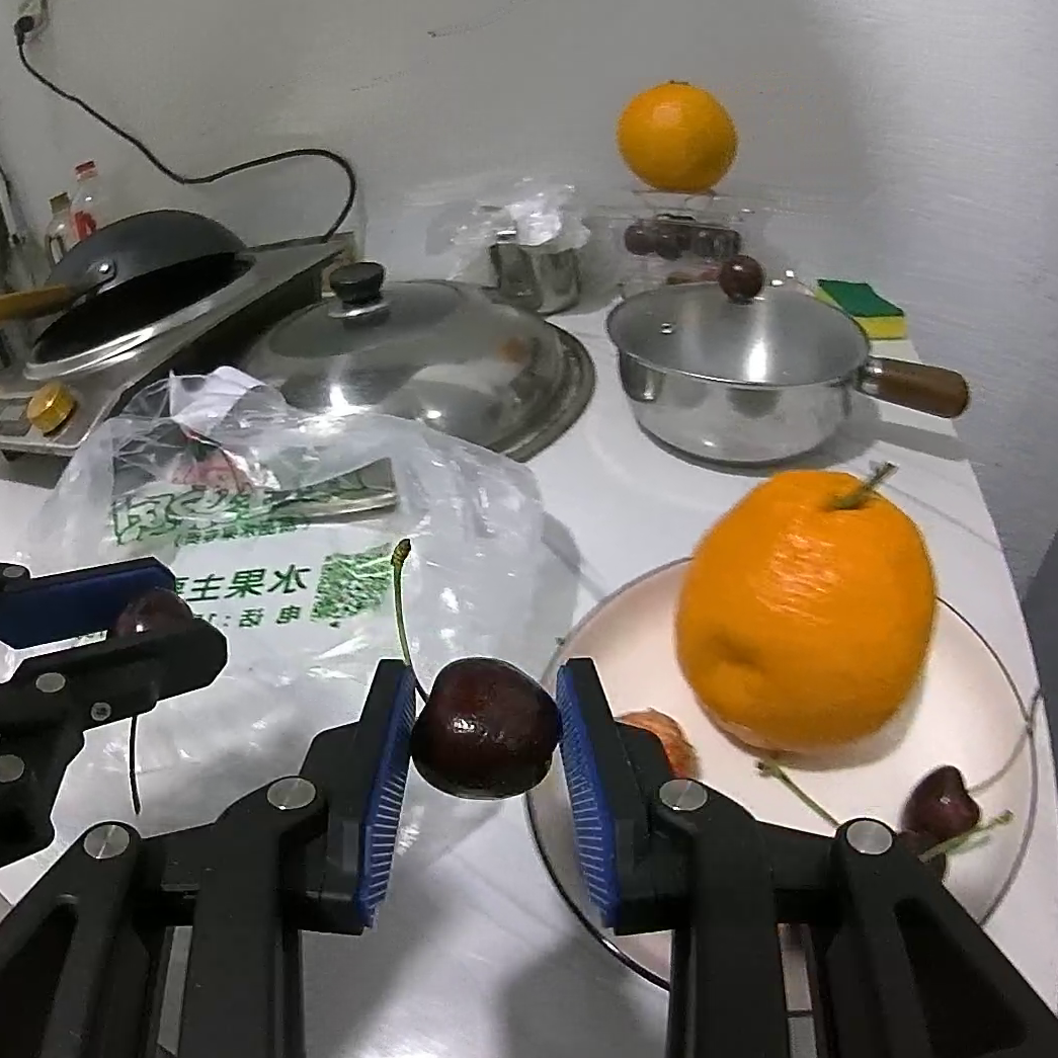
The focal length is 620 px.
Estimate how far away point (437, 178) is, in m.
0.621
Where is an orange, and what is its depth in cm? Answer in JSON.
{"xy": [804, 606], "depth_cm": 15.6}
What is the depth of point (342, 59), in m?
0.557
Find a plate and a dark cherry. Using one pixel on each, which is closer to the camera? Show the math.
Plate: pixel (967, 716), depth ≈ 17.5 cm
Dark cherry: pixel (489, 729), depth ≈ 10.6 cm
Comparison: 10.6 < 17.5
Answer: dark cherry
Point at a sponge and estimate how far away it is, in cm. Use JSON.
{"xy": [883, 318], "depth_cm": 45.3}
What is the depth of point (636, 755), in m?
0.090
